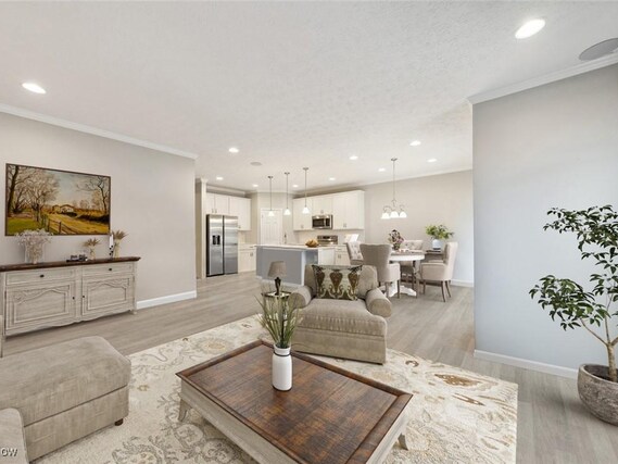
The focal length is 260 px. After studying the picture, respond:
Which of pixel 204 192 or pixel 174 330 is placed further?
pixel 204 192

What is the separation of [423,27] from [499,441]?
9.29 feet

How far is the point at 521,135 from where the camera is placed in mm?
2625

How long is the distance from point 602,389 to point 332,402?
1906 mm

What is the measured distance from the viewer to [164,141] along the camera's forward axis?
425 cm

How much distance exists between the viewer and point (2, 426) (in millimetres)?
1123

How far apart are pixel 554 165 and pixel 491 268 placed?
1.12m

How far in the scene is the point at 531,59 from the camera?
89.1 inches

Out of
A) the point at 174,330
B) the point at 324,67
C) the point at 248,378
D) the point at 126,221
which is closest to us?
the point at 248,378

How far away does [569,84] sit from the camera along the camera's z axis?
7.97 feet

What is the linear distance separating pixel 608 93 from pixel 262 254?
5932mm

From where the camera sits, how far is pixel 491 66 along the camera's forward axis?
238 centimetres

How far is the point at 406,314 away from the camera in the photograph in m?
4.10

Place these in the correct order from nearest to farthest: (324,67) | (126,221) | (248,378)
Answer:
(248,378) < (324,67) < (126,221)

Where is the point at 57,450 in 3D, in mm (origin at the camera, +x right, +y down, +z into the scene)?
(-1485, 1286, 1492)

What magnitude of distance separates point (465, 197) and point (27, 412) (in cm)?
735

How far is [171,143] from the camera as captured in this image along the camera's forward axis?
435 centimetres

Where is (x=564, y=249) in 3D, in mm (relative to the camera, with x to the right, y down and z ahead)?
(2348, 162, 2435)

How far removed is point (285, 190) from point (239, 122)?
5.42 m

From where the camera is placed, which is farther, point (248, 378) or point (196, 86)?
point (196, 86)

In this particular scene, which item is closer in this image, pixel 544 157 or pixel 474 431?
pixel 474 431

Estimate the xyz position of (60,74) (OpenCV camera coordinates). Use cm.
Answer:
(-238, -150, 242)

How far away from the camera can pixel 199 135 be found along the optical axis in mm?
3962
